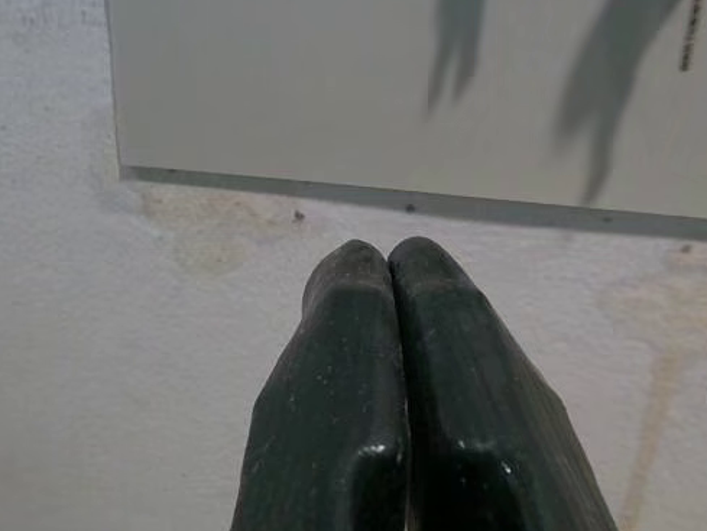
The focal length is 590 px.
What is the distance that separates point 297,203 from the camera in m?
0.29

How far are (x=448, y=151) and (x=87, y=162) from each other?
194 millimetres

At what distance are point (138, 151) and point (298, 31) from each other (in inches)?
4.27

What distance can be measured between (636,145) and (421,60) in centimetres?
9.7

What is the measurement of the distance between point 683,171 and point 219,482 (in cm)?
32.5

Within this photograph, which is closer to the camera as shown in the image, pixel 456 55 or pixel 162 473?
pixel 456 55

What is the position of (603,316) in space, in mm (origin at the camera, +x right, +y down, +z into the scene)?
(120, 24, 286)

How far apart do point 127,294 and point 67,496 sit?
0.637 feet

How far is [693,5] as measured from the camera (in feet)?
0.72

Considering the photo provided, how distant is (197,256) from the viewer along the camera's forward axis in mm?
322

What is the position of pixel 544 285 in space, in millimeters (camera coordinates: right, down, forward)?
(92, 10, 285)

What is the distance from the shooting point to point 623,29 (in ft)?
0.75

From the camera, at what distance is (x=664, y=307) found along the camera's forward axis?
27.8 cm

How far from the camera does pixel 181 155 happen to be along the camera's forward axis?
295 millimetres

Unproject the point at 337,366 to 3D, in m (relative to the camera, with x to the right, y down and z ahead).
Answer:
(-0.002, 0.011, 0.065)

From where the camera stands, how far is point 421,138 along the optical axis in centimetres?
26.4

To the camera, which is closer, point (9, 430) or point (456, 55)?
point (456, 55)

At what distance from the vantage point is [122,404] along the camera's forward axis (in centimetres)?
38.2

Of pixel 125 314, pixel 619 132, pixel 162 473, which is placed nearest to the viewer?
pixel 619 132

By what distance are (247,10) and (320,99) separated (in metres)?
0.05

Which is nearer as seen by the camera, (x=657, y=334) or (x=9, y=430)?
(x=657, y=334)

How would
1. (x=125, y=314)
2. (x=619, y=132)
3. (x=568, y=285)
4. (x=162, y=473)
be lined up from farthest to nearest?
(x=162, y=473) → (x=125, y=314) → (x=568, y=285) → (x=619, y=132)

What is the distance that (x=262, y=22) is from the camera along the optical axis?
257 mm
